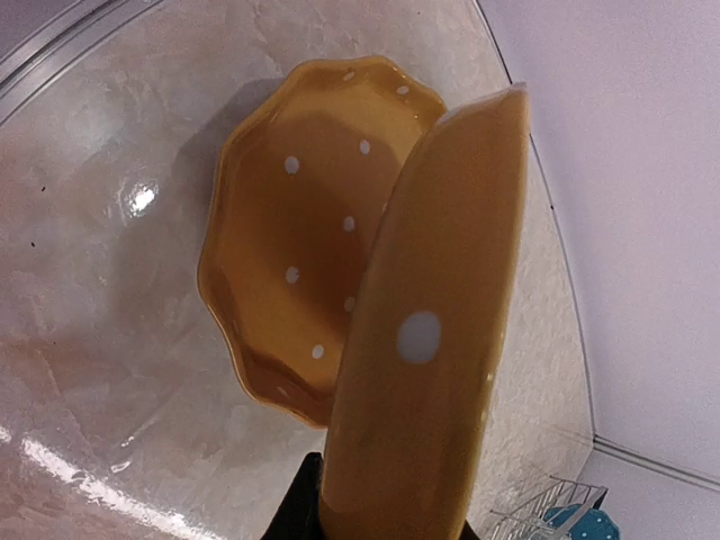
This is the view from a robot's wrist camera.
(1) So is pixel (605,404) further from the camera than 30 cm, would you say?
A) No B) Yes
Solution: B) Yes
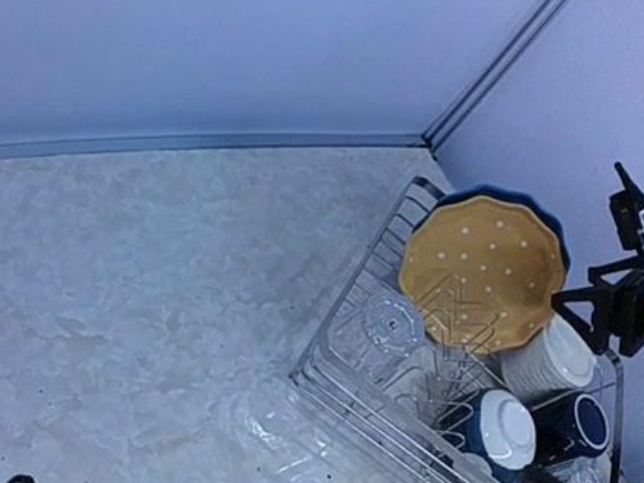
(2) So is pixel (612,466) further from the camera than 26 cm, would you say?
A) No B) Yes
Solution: B) Yes
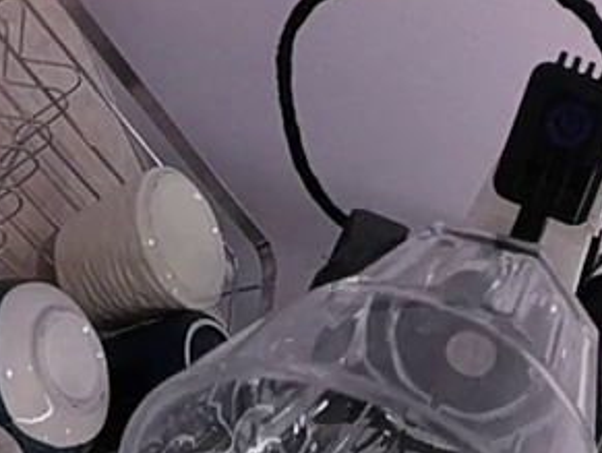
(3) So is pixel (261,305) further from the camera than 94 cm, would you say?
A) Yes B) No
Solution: B) No
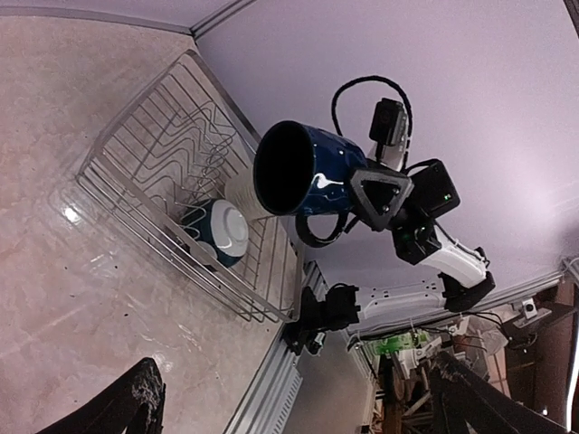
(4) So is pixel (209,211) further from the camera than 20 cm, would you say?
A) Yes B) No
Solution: A) Yes
